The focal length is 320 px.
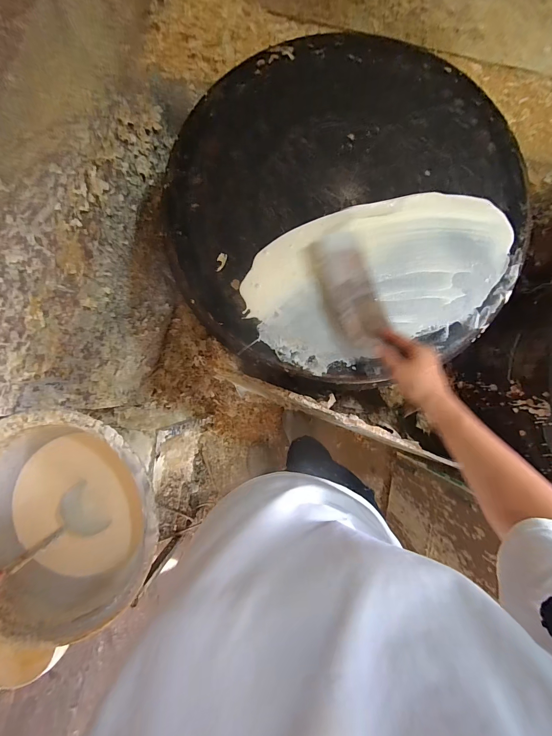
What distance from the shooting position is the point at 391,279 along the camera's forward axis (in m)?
0.536

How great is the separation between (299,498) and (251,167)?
534 millimetres

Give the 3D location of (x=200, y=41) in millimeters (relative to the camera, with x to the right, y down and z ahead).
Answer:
(-154, -669, 658)

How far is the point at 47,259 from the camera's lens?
0.590 m

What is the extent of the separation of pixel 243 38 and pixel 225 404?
1012mm

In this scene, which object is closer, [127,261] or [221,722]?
[221,722]

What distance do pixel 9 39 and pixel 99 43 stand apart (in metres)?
0.200

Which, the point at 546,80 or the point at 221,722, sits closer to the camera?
the point at 221,722

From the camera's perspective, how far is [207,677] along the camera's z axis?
177 millimetres

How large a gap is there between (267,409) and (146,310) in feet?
1.832

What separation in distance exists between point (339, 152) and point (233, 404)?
0.898 m

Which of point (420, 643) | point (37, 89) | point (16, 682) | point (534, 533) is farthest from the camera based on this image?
point (16, 682)

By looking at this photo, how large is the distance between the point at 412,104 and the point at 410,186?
0.149m

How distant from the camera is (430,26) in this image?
2.121ft

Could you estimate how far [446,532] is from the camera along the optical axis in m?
0.828

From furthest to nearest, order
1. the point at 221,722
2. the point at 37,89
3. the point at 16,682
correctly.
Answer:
the point at 16,682 → the point at 37,89 → the point at 221,722

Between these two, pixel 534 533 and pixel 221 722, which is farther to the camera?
pixel 534 533

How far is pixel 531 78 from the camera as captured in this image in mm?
670

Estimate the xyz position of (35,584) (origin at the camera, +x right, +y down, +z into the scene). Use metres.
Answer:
(-0.484, 0.435, 0.646)

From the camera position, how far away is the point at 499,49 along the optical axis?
0.643m

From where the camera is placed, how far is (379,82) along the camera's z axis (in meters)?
0.559

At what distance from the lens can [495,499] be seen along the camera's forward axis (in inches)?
13.67

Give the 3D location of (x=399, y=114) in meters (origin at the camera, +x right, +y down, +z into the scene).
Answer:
(0.213, -0.436, 0.552)
